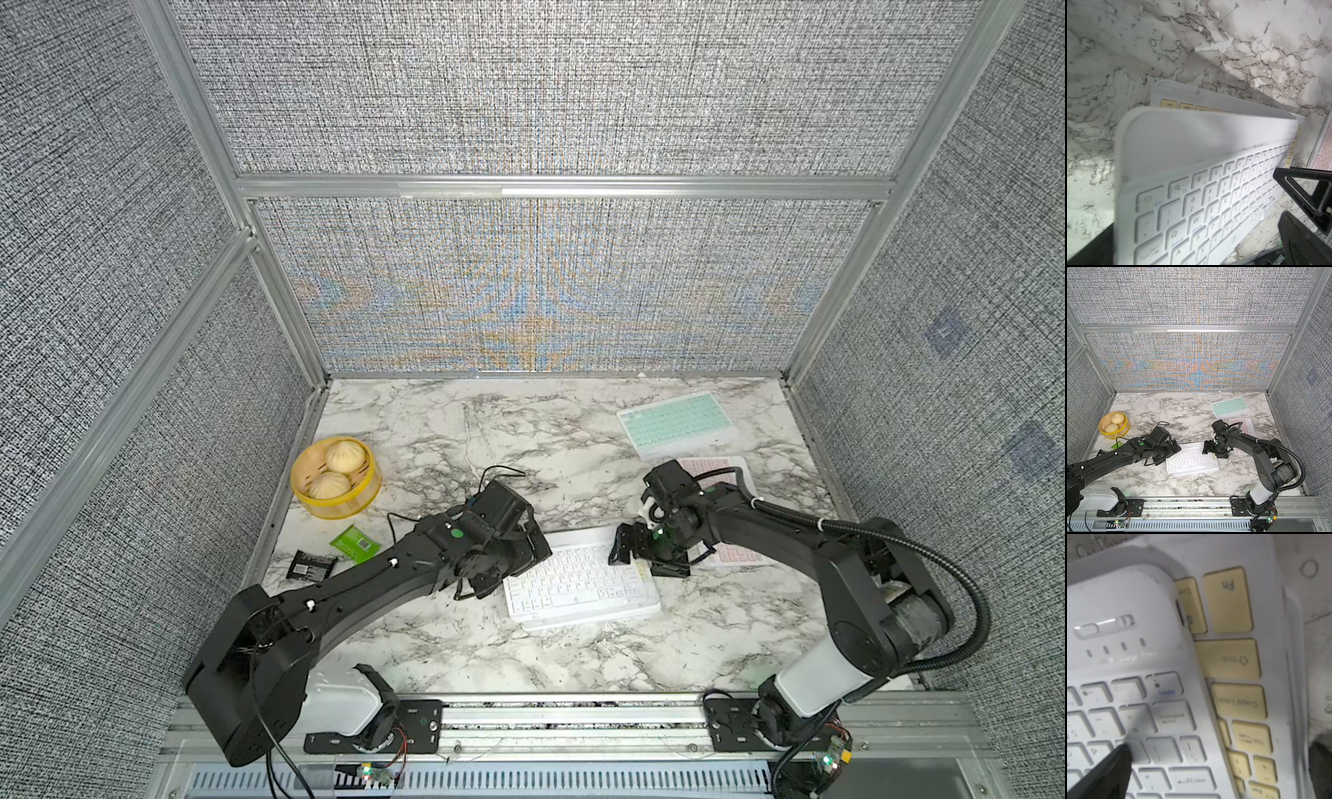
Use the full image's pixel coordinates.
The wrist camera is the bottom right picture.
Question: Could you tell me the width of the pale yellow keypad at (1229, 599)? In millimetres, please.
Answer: ~14 millimetres

